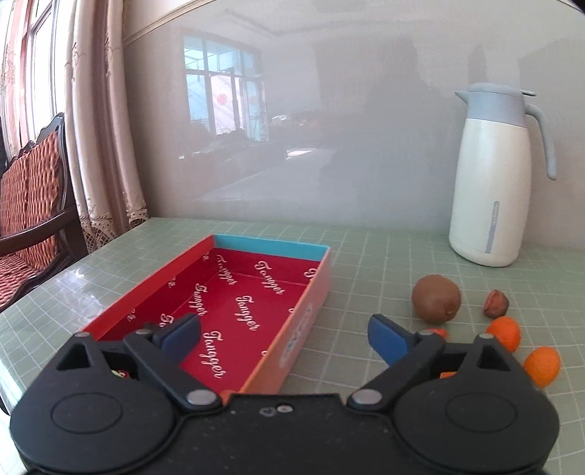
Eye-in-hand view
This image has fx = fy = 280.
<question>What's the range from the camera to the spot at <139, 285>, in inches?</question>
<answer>10.0</answer>
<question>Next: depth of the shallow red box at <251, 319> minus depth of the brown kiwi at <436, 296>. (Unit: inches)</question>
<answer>1.8</answer>
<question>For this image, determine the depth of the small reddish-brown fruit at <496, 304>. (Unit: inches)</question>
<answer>9.2</answer>
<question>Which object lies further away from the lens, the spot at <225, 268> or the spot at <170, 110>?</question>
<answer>spot at <170, 110></answer>
